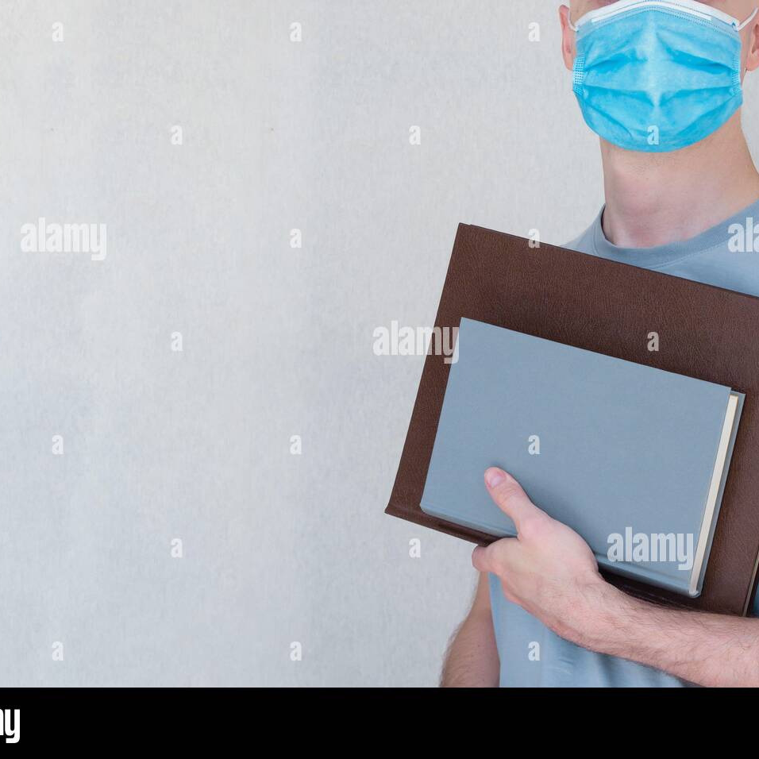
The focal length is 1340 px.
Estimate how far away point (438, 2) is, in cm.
143.9
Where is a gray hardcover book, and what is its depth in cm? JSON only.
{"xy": [587, 452], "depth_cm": 104.4}
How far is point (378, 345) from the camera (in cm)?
147.7
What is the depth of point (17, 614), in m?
1.473
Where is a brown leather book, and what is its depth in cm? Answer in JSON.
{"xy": [625, 333], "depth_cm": 106.8}
